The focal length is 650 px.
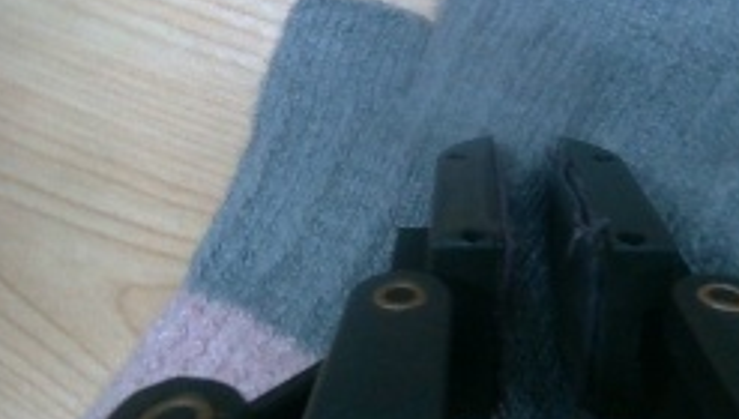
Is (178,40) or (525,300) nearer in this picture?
(525,300)

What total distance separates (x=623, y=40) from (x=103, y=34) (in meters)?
0.116

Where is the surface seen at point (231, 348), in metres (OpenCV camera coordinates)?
(-0.019, 0.020, 0.099)

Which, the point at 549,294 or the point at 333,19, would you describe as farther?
the point at 333,19

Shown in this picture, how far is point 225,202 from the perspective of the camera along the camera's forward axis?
0.129 metres

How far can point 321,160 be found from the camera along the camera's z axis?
4.02 inches

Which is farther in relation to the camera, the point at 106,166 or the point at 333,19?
the point at 106,166

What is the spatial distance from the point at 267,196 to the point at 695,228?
0.209ft

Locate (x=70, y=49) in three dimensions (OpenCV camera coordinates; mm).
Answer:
(-67, -36, 155)

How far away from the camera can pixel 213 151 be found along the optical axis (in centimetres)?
13.7

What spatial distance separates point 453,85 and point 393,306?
0.046 meters

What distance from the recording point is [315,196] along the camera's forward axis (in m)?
0.100

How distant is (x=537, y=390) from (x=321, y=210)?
40 millimetres

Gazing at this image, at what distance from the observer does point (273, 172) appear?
10.4 centimetres

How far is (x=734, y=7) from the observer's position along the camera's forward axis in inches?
3.60

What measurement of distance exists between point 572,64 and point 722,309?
0.047m

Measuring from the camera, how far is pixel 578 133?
0.310ft

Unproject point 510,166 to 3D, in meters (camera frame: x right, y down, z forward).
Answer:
(0.021, -0.007, 0.096)

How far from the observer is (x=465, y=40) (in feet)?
0.350

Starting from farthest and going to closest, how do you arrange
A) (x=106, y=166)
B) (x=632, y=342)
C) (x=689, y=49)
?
(x=106, y=166) → (x=689, y=49) → (x=632, y=342)

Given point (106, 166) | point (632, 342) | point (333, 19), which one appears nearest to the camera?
point (632, 342)

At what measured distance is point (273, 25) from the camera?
14.5 cm

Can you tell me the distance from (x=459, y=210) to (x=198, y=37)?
9.3 centimetres
